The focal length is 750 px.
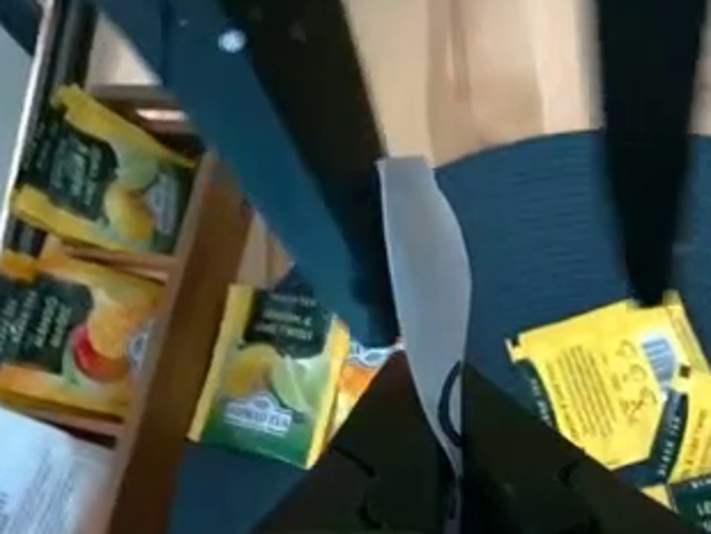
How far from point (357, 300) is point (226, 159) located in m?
0.021

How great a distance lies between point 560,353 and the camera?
1.046ft

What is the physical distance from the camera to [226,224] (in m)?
0.370

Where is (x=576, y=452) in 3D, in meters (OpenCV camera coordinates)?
(0.023, 0.019, 0.076)

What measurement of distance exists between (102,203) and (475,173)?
17.8 centimetres

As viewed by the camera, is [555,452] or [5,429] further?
[5,429]

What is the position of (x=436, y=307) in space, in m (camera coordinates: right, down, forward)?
(0.010, 0.005, 0.091)

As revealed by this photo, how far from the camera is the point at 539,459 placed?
74mm

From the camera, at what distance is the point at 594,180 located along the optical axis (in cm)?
34.3

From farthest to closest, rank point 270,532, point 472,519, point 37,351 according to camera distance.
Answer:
point 37,351 → point 472,519 → point 270,532

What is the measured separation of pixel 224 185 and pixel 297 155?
297 millimetres

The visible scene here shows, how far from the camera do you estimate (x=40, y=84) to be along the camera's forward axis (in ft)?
1.478

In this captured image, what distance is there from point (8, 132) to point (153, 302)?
1493mm

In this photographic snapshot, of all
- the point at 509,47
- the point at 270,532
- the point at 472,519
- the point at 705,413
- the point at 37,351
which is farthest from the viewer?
the point at 509,47

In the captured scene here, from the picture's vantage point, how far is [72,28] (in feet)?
1.527

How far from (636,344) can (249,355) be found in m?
0.176

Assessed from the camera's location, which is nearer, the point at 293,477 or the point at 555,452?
the point at 555,452

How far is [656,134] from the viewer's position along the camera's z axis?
0.207 ft

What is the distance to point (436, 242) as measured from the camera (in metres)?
0.093

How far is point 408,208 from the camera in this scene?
91 mm

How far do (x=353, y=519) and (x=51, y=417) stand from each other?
0.961 feet

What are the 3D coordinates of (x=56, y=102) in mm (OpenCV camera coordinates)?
(-138, -76, 346)
